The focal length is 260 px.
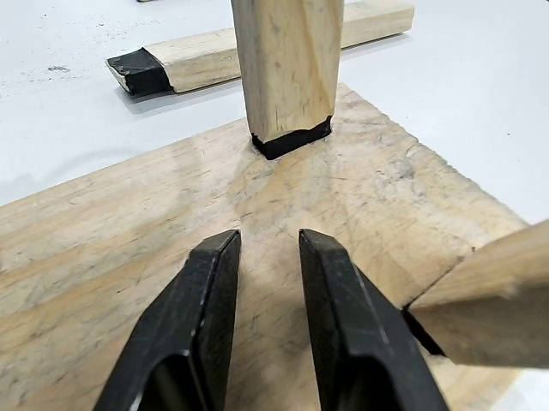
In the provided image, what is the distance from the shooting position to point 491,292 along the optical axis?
0.06 metres

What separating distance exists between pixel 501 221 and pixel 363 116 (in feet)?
0.28

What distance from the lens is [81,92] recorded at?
17.8 centimetres

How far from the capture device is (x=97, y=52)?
0.21 m

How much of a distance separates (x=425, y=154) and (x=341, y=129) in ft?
0.15

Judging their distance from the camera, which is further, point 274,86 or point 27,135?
point 27,135

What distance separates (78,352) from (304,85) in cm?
13.6

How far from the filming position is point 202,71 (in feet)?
0.56

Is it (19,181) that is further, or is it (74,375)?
(19,181)

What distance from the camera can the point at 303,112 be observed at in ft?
0.42

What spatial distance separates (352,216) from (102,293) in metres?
0.10

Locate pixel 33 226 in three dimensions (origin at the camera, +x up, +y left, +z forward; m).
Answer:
(-0.002, 0.104, 0.113)

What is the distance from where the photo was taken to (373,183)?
0.413ft

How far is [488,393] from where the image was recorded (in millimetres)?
81

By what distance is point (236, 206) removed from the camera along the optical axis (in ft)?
0.40

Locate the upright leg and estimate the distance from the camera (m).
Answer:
[288, 68], 0.111 m

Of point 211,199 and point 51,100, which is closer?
point 211,199

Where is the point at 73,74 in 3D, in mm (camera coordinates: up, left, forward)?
(108, 146, 190)
